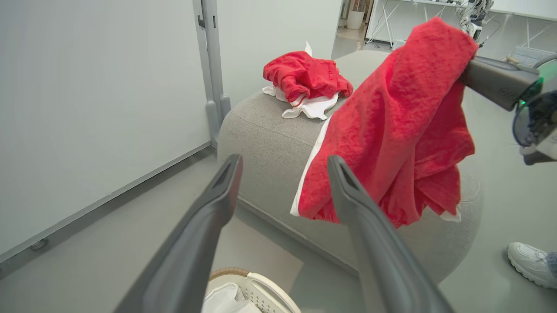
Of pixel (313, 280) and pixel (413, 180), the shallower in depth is pixel (413, 180).
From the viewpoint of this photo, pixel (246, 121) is 18.5 inches away.
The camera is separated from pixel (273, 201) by 18.7 inches.
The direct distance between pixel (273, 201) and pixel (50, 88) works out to 20.4 inches.
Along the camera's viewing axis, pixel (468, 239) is 12.0 inches out.
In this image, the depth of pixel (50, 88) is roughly 15.9 inches.
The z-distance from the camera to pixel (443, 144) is 7.2 inches.
